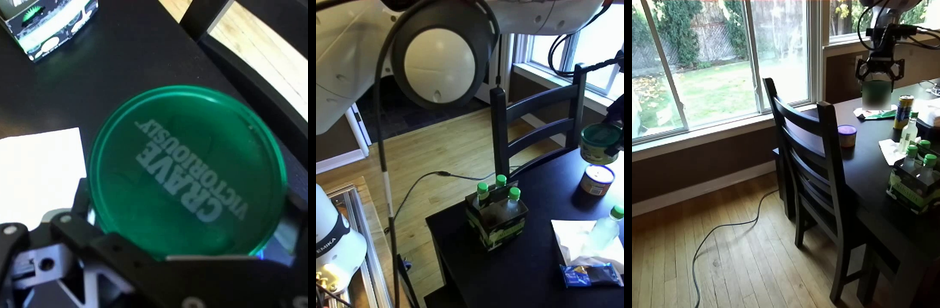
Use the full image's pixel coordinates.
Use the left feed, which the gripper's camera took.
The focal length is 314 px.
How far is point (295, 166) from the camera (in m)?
0.414
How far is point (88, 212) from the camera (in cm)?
13.5
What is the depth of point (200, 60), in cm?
41.8
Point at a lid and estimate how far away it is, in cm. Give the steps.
Position in the image: (185, 166)
Opposite edges: (89, 173), (285, 169)
Size in the image = sqrt((285 - 89)**2 + (173 - 169)**2) = 196 px
True size ~ 8.7 cm
Distance from the camera = focal length * true size / size in the image = 314 * 8.7 / 196 = 13.9 cm
